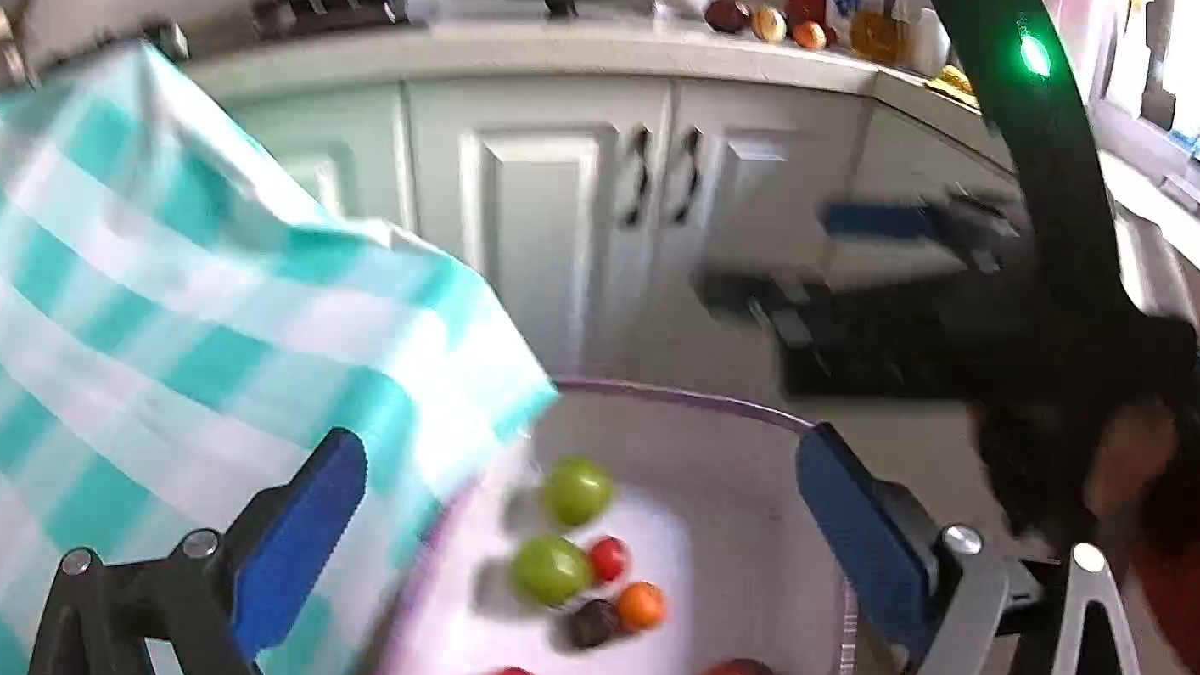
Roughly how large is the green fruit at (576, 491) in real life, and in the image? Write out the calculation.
True size ≈ 5.9 cm
Opposite edges: (552, 467), (599, 514)
Size in pixels = √((599 − 552)² + (514 − 467)²) = 66 px
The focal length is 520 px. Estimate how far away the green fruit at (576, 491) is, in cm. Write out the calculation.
Distance from the camera = focal length × true size / size in pixels = 520 × 5.9 / 66 = 46.5 cm
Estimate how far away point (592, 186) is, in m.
0.60
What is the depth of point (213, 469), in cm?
17.2
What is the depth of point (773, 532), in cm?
44.4
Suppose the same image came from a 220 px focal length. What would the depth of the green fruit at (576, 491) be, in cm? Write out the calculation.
Distance from the camera = focal length × true size / size in pixels = 220 × 5.9 / 66 = 19.7 cm
